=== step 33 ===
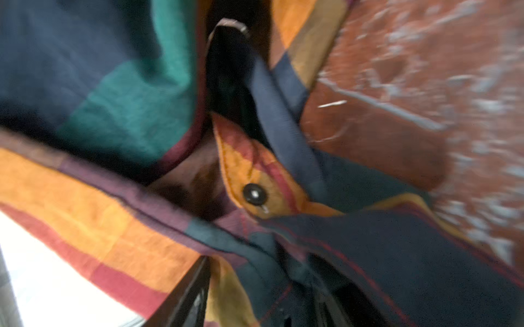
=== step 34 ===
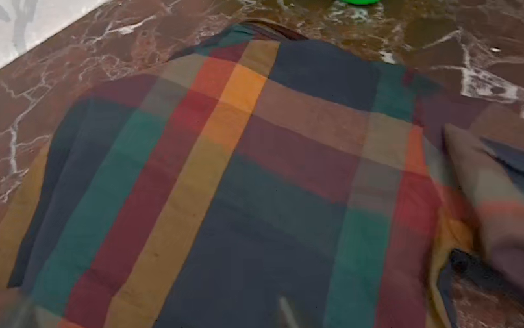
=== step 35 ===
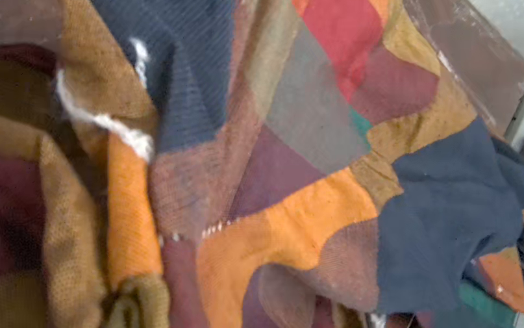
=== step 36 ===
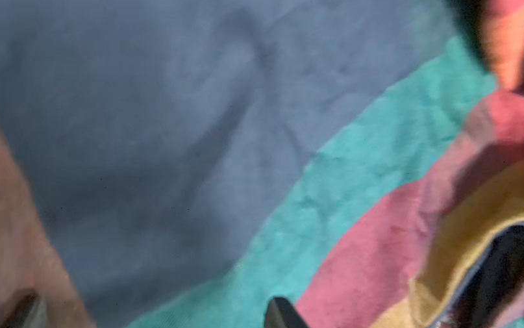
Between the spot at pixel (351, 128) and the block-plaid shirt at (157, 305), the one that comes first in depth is the block-plaid shirt at (157, 305).
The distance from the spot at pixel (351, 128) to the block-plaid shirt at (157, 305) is 2.9in.
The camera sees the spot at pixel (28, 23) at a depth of 2.7in.
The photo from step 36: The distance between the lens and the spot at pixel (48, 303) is 3.8in.
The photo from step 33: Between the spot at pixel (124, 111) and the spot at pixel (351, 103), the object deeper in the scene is the spot at pixel (351, 103).
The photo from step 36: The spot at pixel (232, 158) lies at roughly 4.4in from the camera.
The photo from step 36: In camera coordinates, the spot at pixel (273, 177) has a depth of 4.9in.
